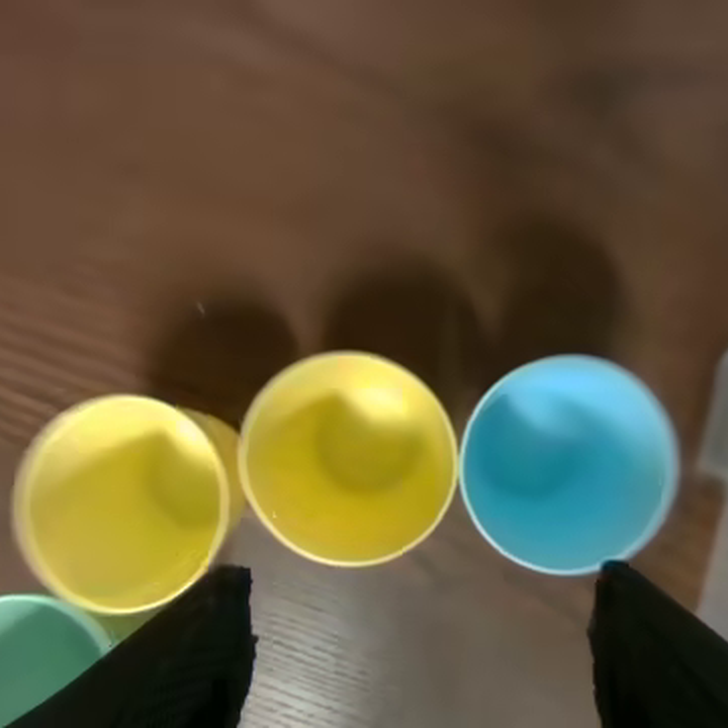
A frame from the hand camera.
<question>With the green cup at (9, 650) as the reference, is the yellow cup at (346, 431) to its left or right in the image?
[1] left
[2] right</question>
<answer>[2] right</answer>
<question>Should the gripper go down or up in the frame to widen its gap from the green cup at (9, 650)?
[1] down
[2] up</question>
<answer>[2] up</answer>
<question>From the green cup at (9, 650), is the yellow cup at (346, 431) down or up in the frame?
[1] down
[2] up</question>
<answer>[2] up</answer>
